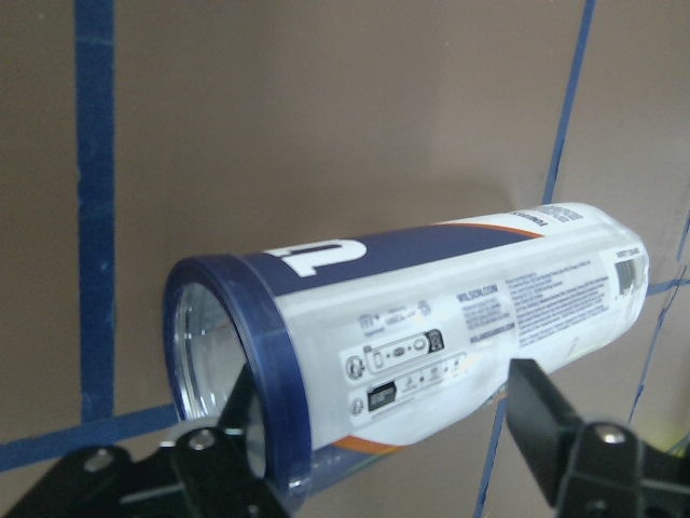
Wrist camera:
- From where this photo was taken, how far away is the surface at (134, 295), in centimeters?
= 16.1
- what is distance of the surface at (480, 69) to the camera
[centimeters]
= 23.0
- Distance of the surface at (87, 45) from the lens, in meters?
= 0.135
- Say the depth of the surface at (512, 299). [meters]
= 0.169
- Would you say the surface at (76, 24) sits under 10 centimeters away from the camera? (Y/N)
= N.
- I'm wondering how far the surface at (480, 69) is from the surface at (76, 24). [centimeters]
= 16.5
